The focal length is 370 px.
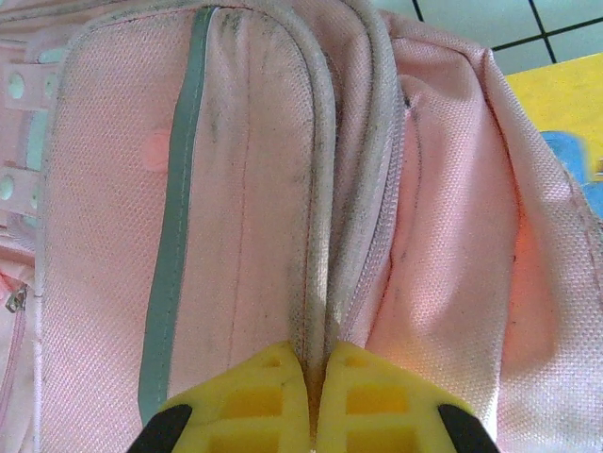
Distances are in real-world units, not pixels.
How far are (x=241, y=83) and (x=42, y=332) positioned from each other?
114mm

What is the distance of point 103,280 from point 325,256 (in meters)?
0.085

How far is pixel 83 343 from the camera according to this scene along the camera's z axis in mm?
130

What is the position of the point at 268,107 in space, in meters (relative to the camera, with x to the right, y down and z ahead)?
(-0.009, -0.034, 0.105)

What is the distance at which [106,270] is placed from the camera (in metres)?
0.129

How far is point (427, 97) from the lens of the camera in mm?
106

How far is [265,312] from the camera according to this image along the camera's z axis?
0.326ft

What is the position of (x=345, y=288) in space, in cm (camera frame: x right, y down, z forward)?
(1.1, 1.4, 8.9)

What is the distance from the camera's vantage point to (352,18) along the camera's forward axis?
0.102 m

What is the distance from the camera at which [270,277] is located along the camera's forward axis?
99 mm

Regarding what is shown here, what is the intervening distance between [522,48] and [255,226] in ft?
1.105

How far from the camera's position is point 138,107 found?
126 mm

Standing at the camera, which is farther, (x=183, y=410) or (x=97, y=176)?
(x=97, y=176)

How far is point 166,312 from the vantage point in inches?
4.73

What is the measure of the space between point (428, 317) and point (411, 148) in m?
0.047

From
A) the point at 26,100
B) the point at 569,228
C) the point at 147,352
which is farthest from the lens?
the point at 26,100

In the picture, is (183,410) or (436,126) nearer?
(183,410)

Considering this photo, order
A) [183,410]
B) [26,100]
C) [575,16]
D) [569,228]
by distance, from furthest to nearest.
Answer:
[575,16] → [26,100] → [569,228] → [183,410]

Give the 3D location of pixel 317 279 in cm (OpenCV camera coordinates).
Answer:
(0.4, 1.2, 8.8)

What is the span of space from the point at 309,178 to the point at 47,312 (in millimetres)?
112

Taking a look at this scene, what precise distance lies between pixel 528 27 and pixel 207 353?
37.7cm

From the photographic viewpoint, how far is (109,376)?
12.8 centimetres

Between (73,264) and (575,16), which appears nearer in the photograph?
(73,264)
